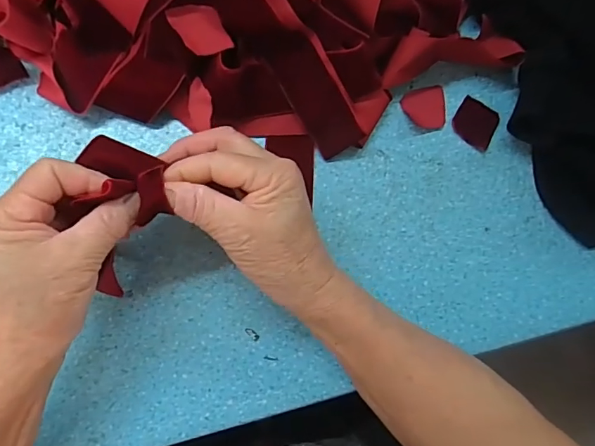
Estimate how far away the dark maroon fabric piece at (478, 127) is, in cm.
36.3
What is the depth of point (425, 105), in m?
0.36
